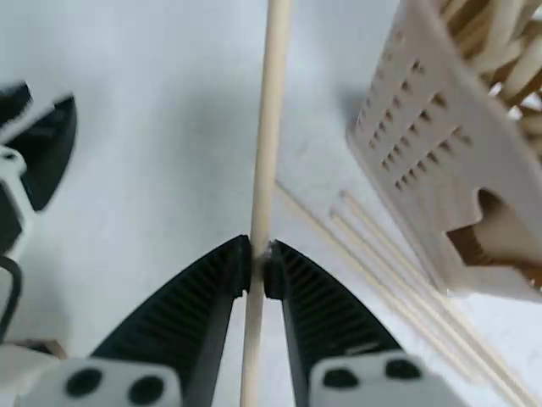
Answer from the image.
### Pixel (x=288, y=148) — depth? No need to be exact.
30cm

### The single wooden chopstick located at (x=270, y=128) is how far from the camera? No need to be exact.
12cm

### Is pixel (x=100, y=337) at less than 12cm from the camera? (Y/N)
N

